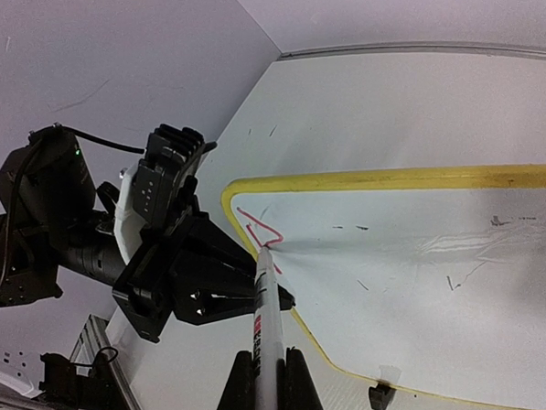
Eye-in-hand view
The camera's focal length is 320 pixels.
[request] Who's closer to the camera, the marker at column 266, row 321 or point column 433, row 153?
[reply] The marker at column 266, row 321
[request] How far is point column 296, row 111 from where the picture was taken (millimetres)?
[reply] 527 mm
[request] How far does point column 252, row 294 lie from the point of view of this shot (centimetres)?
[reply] 19.9 cm
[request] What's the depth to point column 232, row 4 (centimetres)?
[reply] 59.7 cm
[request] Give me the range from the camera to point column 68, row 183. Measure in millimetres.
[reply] 187 mm
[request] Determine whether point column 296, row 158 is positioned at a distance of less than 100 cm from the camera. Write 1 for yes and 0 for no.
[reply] 1
